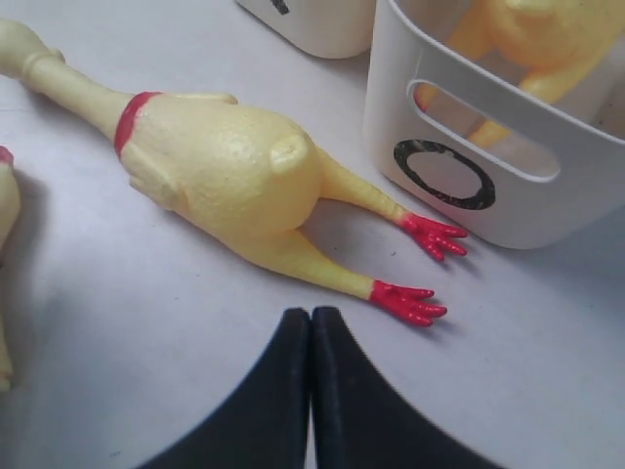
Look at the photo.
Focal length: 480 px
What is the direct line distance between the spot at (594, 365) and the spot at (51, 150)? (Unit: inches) 15.1 inches
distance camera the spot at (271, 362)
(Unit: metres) 0.089 metres
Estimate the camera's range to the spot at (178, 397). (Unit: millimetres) 281 millimetres
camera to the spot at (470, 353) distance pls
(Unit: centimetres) 29.4 centimetres
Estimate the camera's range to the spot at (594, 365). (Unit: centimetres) 29.2 centimetres
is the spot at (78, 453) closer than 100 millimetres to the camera No
